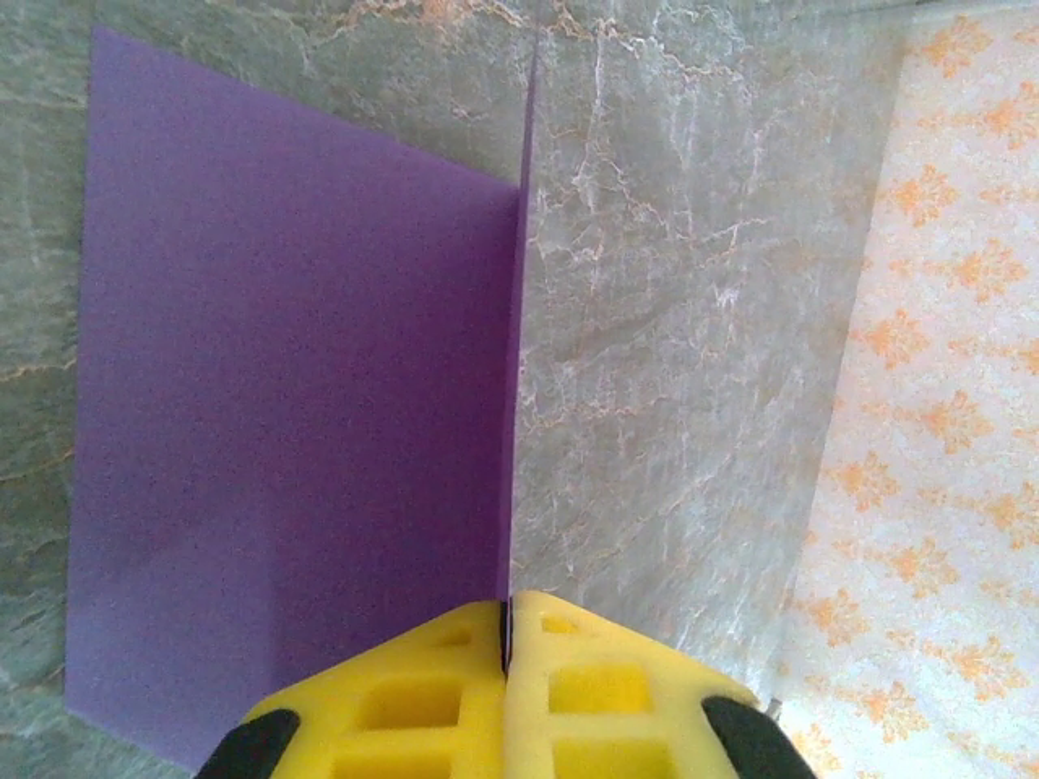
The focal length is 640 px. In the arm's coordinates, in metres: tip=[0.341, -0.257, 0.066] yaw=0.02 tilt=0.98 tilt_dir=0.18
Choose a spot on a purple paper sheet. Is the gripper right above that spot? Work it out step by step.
Purple paper sheet: at (294, 442)
Going straight down, the gripper lands at: (319, 538)
Offset right in the image ≈ -0.002 m
Offset up in the image ≈ 0.020 m
Image right, in the arm's axes = (cos(yaw), sin(yaw)) = (cos(0.02), sin(0.02)) = (1.000, 0.020)
Image up, in the arm's axes = (-sin(yaw), cos(yaw)) = (-0.020, 1.000)
Move = offset right * image right + offset up * image up = -0.002 * (1.000, 0.020) + 0.020 * (-0.020, 1.000) = (-0.002, 0.020) m
Goal = tip + move = (0.341, -0.257) + (-0.002, 0.020) = (0.339, -0.237) m
Distance to move = sqrt((-0.002)^2 + 0.020^2) = 0.02010 m
Lined up (within 0.02 m)? 0.02010 >= 0.02, so no
